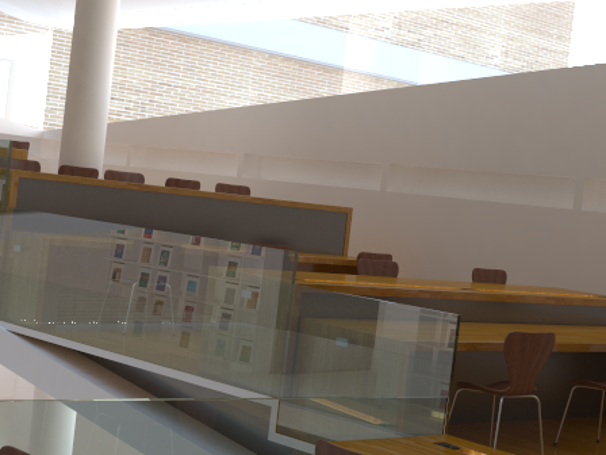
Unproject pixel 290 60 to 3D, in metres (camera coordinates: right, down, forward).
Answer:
(-0.13, -1.73, 12.44)

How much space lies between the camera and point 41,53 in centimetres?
1624

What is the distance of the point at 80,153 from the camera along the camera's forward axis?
38.5 feet

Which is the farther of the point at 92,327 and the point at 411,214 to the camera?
the point at 411,214

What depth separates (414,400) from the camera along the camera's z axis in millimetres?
5309

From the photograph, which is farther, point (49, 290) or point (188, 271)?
point (49, 290)

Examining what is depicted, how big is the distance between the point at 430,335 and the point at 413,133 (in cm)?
551

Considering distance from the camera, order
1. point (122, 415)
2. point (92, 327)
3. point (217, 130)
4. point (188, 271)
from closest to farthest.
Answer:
1. point (122, 415)
2. point (188, 271)
3. point (92, 327)
4. point (217, 130)

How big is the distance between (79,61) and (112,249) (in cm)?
488

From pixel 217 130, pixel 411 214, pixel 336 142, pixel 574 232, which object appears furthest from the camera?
pixel 217 130

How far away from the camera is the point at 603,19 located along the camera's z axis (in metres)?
9.51

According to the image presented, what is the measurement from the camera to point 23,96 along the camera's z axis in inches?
635

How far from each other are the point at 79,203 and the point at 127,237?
150 cm

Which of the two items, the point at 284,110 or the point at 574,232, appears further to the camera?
the point at 284,110

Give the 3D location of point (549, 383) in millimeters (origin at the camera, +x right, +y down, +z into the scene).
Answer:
(1574, 996, 7612)

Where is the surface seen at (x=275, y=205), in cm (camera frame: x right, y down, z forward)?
(-22, -18, 973)

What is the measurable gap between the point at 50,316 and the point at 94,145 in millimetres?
4319

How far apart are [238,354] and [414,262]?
450 centimetres

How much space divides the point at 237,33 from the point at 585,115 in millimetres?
4908

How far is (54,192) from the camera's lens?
8436mm

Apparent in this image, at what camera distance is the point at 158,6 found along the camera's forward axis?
13912 millimetres

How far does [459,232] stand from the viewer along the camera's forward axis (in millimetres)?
10342

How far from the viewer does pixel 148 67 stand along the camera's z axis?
14.5 meters
